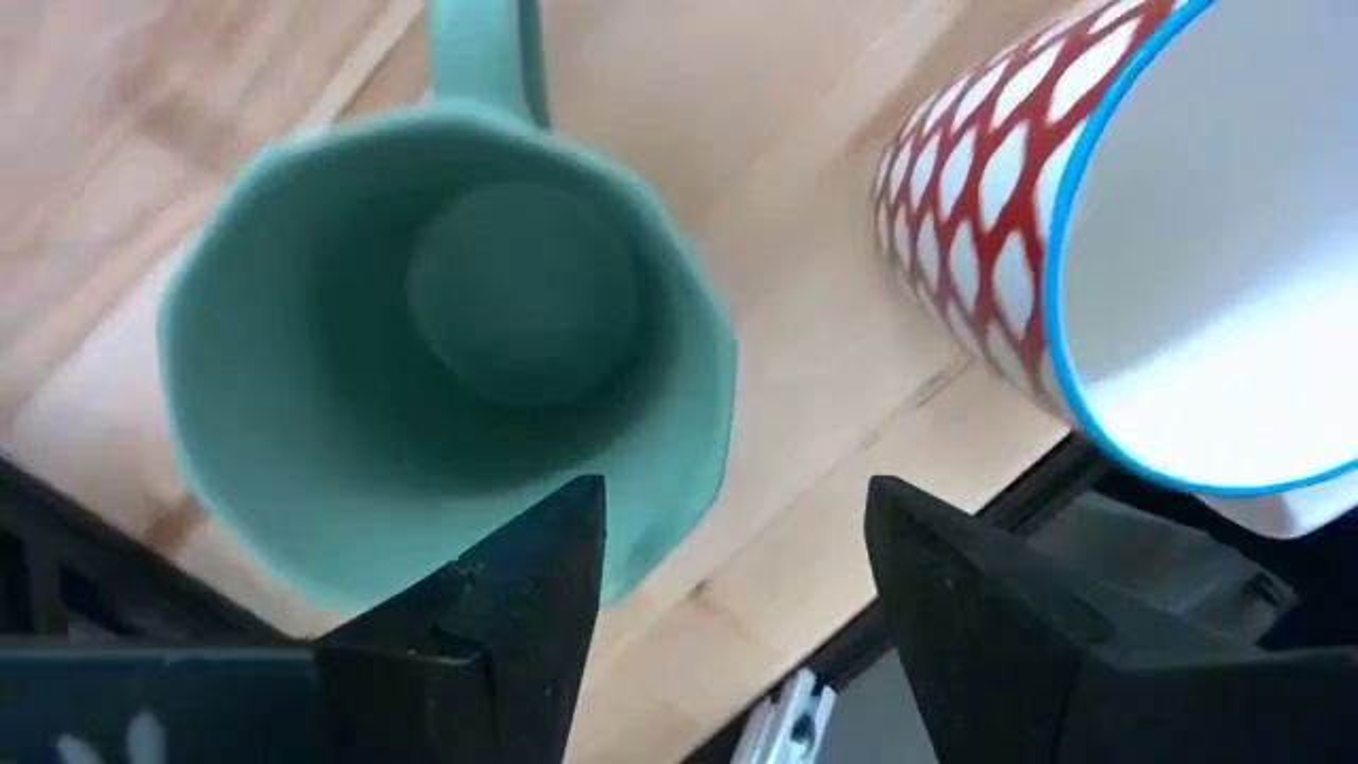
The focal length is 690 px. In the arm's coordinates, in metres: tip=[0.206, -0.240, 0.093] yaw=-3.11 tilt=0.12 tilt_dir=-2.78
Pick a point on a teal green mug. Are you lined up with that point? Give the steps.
Teal green mug: pixel (450, 338)
Spot straight below the gripper: (678, 346)
Gap right in the image ~ -0.067 m
Gap up in the image ~ 0.005 m
Image right, in the arm's axes = (cos(yaw), sin(yaw)) = (cos(-3.11), sin(-3.11)) = (-1.000, -0.032)
Image up, in the arm's axes = (-sin(yaw), cos(yaw)) = (0.032, -1.000)
Move = gap right * image right + gap up * image up = -0.067 * (-1.000, -0.032) + 0.005 * (0.032, -1.000) = (0.067, -0.003) m
New position = tip + move = (0.206, -0.240) + (0.067, -0.003) = (0.273, -0.243) m
Distance to move = sqrt(0.067**2 + (-0.003)**2) = 0.067 m
Lined up (within 0.02 m)? 0.067 >= 0.02, so no
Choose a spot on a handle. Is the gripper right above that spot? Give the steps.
Handle: pixel (497, 43)
Spot straight below the gripper: (678, 346)
Gap right in the image ~ -0.036 m
Gap up in the image ~ 0.070 m
Image right, in the arm's axes = (cos(yaw), sin(yaw)) = (cos(-3.11), sin(-3.11)) = (-1.000, -0.032)
Image up, in the arm's axes = (-sin(yaw), cos(yaw)) = (0.032, -1.000)
Move = gap right * image right + gap up * image up = -0.036 * (-1.000, -0.032) + 0.070 * (0.032, -1.000) = (0.038, -0.069) m
New position = tip + move = (0.206, -0.240) + (0.038, -0.069) = (0.244, -0.309) m
Distance to move = sqrt(0.038**2 + (-0.069)**2) = 0.079 m
Lined up (within 0.02 m)? 0.079 >= 0.02, so no
